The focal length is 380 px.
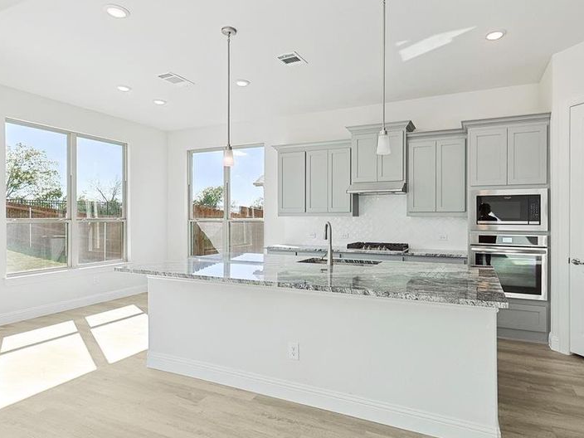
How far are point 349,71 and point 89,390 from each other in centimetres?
375

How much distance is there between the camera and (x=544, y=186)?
12.3ft

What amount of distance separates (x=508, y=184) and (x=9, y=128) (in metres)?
5.90

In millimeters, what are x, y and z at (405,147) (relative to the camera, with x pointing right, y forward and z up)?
(1404, 4633, 885)

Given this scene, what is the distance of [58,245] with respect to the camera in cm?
549

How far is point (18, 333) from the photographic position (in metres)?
4.37

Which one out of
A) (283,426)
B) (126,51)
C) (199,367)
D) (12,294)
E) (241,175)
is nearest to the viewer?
(283,426)

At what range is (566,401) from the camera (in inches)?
100

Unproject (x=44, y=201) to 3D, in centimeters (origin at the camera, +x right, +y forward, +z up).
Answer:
(-328, 529, 24)

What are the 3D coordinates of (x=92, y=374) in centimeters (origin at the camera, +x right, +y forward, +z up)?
(-163, 324, -128)

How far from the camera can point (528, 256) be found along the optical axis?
148 inches

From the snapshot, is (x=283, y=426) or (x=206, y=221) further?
(x=206, y=221)

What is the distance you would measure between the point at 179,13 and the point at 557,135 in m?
3.55

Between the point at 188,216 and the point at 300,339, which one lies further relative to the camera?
the point at 188,216

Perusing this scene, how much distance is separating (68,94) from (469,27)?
15.6 ft

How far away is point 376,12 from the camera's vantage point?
289 centimetres

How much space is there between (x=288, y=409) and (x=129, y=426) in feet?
3.25

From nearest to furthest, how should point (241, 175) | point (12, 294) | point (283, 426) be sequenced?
point (283, 426), point (12, 294), point (241, 175)

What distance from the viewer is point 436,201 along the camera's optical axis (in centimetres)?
451

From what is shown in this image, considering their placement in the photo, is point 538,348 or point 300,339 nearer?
point 300,339

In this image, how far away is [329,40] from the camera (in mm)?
3353

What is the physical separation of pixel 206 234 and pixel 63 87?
300 cm

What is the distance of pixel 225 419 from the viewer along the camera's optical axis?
8.09ft
